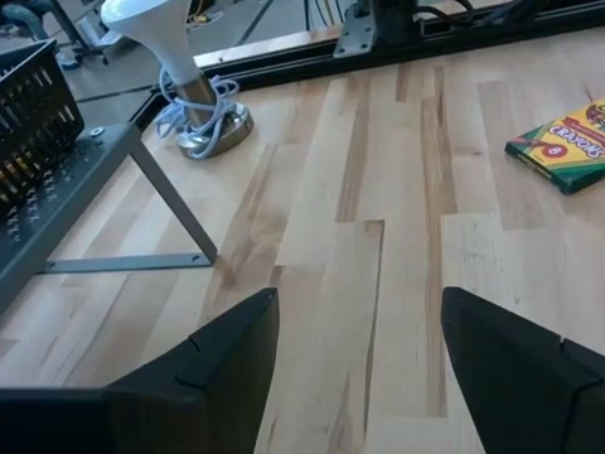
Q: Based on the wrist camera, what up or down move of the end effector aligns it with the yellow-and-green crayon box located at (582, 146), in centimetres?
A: 0.9cm up
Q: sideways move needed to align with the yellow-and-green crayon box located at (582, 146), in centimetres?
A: 19.0cm right
